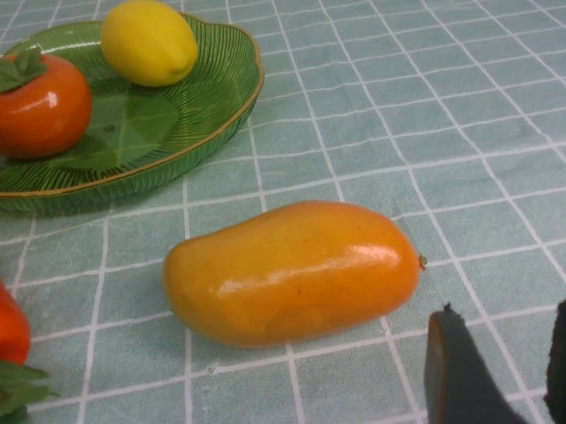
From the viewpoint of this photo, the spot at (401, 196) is 322mm away.
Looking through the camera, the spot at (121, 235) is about 327mm away.
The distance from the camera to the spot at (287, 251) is 230mm.
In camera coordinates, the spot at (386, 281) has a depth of 230mm.
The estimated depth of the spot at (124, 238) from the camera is 323mm.
